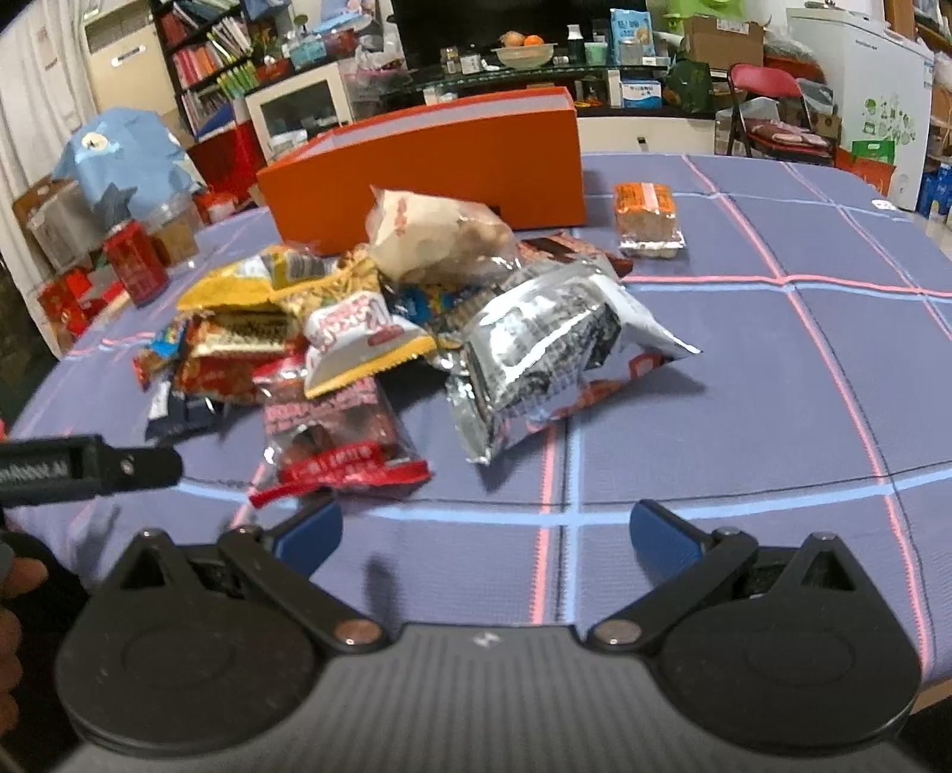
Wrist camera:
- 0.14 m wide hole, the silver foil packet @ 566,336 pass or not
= yes
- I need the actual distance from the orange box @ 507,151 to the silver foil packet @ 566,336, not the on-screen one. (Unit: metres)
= 0.204
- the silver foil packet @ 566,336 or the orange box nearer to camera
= silver foil packet
